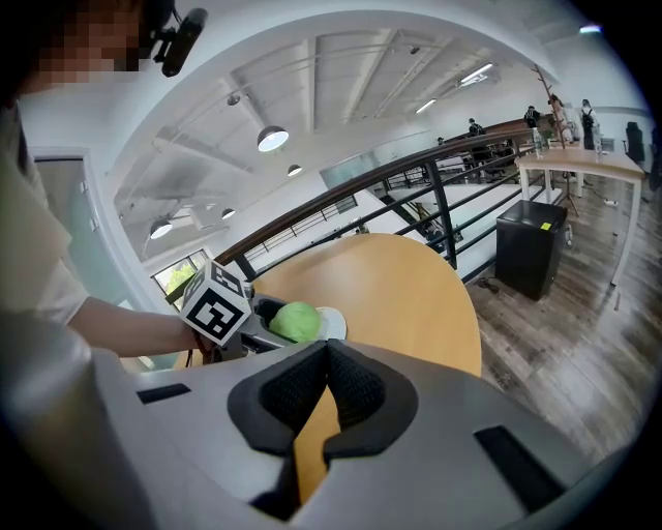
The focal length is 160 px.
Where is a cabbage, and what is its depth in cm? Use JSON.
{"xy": [297, 321], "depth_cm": 23.7}
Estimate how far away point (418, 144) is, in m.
5.73
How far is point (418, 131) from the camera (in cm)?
569.4
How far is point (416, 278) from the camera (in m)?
0.29
